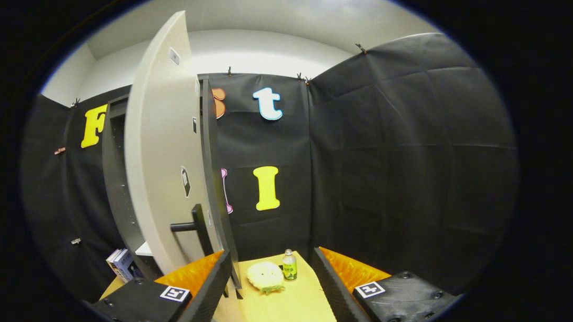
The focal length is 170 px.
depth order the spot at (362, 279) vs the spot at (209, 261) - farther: spot at (209, 261)
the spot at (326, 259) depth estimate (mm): 112
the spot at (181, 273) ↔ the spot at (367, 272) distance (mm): 132
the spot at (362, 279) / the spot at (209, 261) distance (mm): 118
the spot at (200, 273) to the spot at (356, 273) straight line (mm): 111
